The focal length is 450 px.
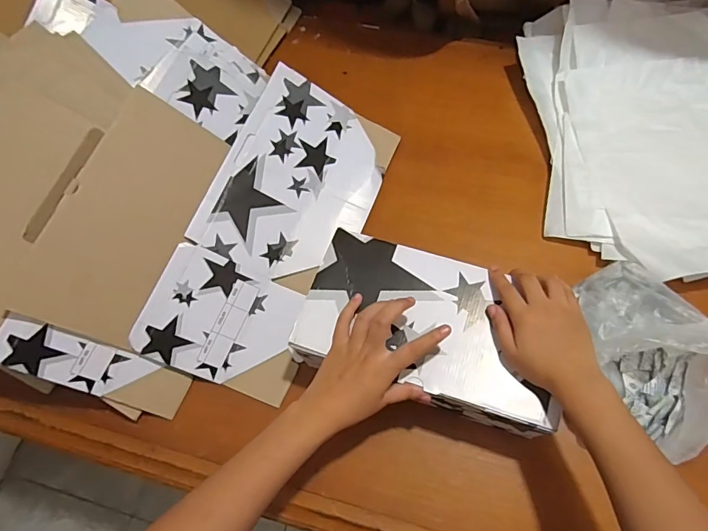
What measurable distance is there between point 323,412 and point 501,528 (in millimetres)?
244

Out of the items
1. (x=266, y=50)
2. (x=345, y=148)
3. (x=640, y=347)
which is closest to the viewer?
(x=640, y=347)

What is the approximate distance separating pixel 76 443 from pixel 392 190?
0.51m

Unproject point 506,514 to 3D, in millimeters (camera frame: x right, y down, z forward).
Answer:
(165, 269, 478)

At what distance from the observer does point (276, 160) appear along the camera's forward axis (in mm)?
621

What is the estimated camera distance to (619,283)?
0.50 m

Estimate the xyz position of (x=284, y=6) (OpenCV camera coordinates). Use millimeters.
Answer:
(-123, -465, 820)

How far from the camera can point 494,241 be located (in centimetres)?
61.1

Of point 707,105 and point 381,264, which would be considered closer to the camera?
point 381,264

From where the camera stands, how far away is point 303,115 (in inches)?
25.12

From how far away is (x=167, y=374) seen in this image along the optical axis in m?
0.57

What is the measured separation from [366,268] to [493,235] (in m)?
0.21

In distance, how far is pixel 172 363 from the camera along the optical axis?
22.03 inches

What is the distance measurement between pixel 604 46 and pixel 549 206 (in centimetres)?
26.9

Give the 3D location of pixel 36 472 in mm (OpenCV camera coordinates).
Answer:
(-827, 541, 1244)

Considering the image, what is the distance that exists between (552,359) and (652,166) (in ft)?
1.25

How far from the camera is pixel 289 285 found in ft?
2.00

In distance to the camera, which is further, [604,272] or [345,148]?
[345,148]

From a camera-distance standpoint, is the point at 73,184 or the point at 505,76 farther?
the point at 505,76

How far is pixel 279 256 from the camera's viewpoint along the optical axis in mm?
609

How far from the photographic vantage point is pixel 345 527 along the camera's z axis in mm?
495

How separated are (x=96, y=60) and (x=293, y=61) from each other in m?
0.30

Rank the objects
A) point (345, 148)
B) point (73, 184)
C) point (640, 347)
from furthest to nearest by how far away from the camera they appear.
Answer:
1. point (345, 148)
2. point (73, 184)
3. point (640, 347)
